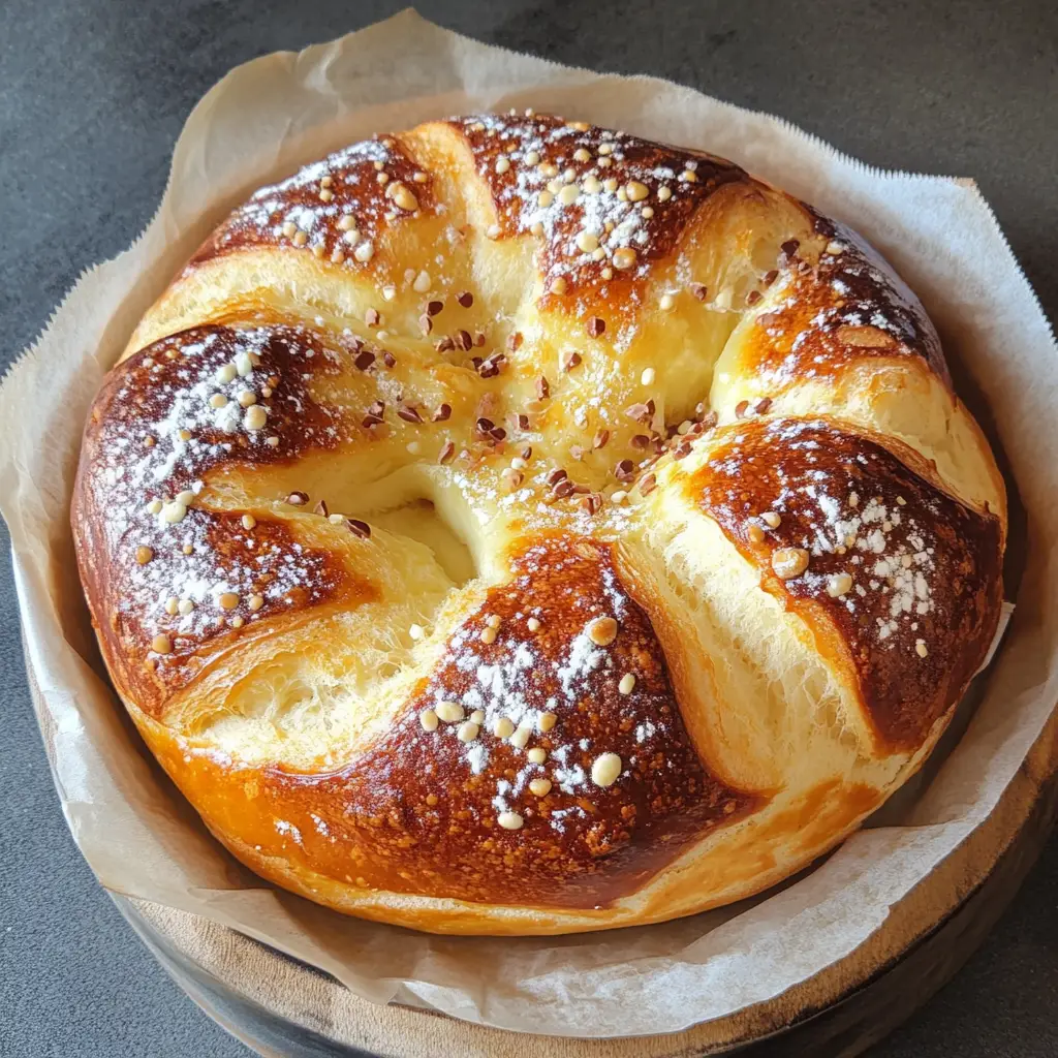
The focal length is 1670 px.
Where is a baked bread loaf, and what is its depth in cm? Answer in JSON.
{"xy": [535, 532], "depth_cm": 40.6}
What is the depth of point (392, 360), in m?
0.43
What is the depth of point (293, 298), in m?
0.45
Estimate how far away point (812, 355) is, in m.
0.42
